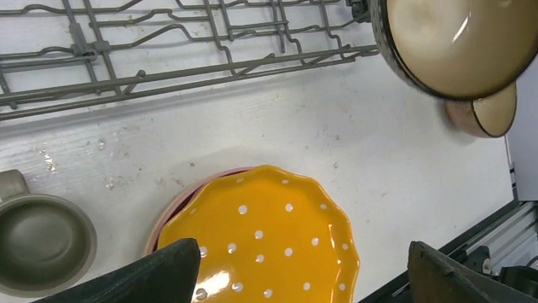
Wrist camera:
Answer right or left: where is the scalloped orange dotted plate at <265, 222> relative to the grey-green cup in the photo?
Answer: Right.
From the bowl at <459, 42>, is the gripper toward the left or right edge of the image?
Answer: Left.
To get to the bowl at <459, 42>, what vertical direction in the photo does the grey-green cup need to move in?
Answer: Up.
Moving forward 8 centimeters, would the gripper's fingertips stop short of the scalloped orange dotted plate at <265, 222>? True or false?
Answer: True.
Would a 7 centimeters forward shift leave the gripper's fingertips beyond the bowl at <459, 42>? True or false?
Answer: False.
